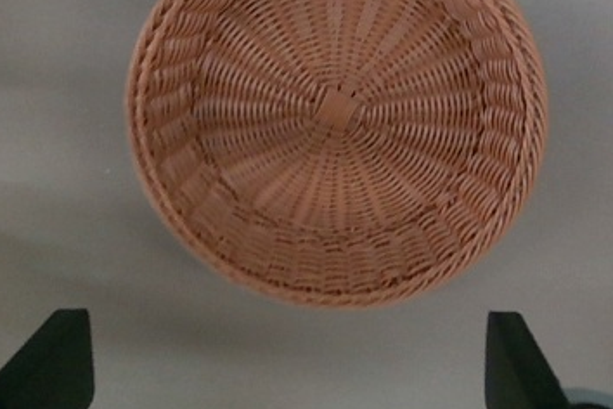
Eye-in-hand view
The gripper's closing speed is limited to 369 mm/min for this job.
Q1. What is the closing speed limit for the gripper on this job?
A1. 369 mm/min

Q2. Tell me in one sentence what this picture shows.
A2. It shows an empty, round woven basket on a grey surface, seen from above between the dark fingers of a gripper.

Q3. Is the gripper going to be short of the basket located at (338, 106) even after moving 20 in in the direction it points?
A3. No

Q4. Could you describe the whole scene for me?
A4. A round, reddish-brown woven basket sits empty on a plain grey surface, with its top edge cut off by the frame. Two dark gripper fingers reach in from the lower left and lower right corners. A small bit of something bluish-grey shows at the bottom right edge.

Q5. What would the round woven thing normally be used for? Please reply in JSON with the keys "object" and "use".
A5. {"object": "woven basket", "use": "holding or serving things such as bread or fruit"}

